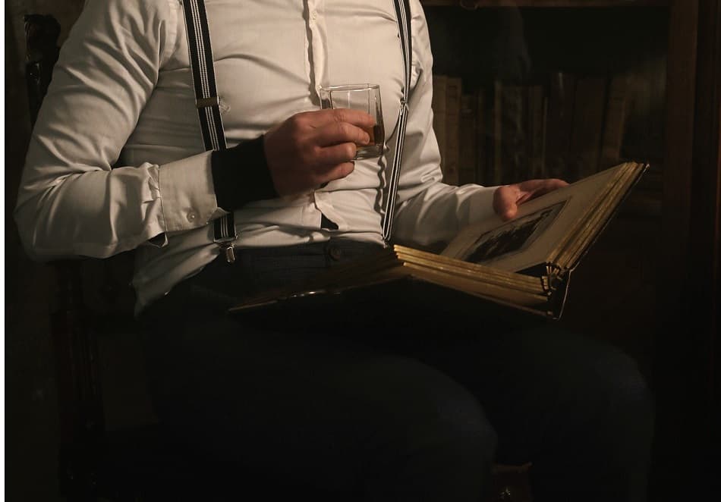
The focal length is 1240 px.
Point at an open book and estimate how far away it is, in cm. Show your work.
Location: (494, 250)
Opposite edges: (233, 311), (646, 168)
Size in the image = √((646 - 233)² + (311 - 168)²) = 437 px
Physical size ≈ 44.8 cm
Depth = focal length × physical size / size in the image = 1240 × 44.8 / 437 = 127.1 cm
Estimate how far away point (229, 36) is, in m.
1.52
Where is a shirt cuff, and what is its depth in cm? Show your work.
Location: (187, 193)
Opposite edges: (185, 230), (188, 157)
Size in the image = √((188 - 185)² + (230 - 157)²) = 73 px
Physical size ≈ 8.5 cm
Depth = focal length × physical size / size in the image = 1240 × 8.5 / 73 = 144.4 cm
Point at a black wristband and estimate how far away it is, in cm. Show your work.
Location: (241, 174)
Opposite edges: (232, 210), (251, 139)
Size in the image = √((251 - 232)² + (210 - 139)²) = 73 px
Physical size ≈ 8.5 cm
Depth = focal length × physical size / size in the image = 1240 × 8.5 / 73 = 144.4 cm
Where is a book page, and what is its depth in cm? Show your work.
Location: (529, 227)
Opposite edges: (444, 255), (618, 170)
Size in the image = √((618 - 444)² + (255 - 170)²) = 194 px
Physical size ≈ 21.7 cm
Depth = focal length × physical size / size in the image = 1240 × 21.7 / 194 = 138.7 cm
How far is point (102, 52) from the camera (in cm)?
146.1
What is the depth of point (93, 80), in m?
1.46
